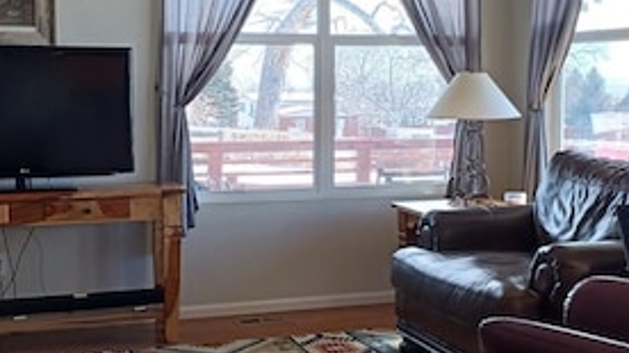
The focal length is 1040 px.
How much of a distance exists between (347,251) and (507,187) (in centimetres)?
109

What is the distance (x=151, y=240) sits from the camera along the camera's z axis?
5518mm

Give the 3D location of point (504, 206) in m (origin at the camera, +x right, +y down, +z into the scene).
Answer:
(0.91, 0.14, 4.97)

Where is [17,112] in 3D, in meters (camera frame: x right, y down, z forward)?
(-1.39, -0.30, 4.95)

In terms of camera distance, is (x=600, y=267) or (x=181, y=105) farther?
(x=181, y=105)

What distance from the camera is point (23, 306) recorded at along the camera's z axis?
4.98 meters

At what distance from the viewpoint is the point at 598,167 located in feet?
15.0

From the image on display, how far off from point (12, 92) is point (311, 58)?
65.0 inches

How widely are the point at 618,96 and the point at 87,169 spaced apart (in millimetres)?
2663

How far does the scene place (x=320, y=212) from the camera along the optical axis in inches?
230

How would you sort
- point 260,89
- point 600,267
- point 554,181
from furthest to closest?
point 260,89 → point 554,181 → point 600,267

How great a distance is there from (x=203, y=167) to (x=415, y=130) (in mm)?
1267

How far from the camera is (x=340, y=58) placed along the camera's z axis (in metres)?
5.84

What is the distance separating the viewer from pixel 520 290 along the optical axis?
12.6 ft

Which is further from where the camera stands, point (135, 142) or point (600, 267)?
point (135, 142)

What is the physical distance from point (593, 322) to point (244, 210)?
3.02 metres

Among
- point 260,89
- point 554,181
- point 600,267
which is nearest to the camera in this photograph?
point 600,267

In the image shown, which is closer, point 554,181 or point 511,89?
point 554,181

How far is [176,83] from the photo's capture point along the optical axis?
5401 millimetres

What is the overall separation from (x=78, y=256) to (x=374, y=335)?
1.58m

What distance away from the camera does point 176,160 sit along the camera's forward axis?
17.8 ft

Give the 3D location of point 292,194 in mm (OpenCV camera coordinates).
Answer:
(-118, 100, 5793)

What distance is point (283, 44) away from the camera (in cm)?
572
